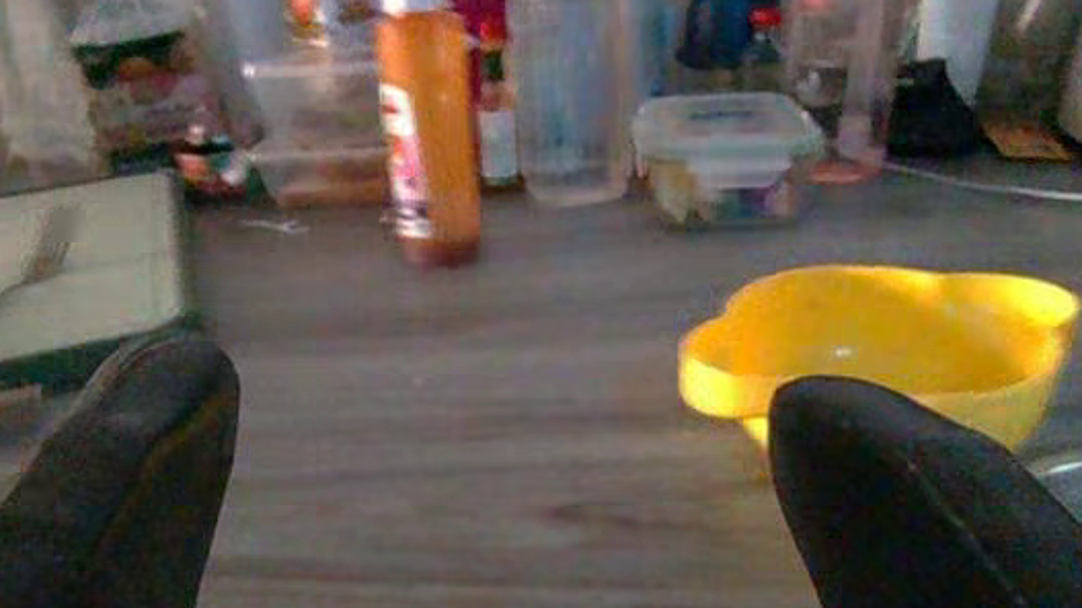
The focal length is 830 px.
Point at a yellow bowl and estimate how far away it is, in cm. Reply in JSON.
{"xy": [881, 342], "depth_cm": 31.6}
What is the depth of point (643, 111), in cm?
58.4
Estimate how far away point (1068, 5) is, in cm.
61.1
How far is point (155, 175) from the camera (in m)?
0.712
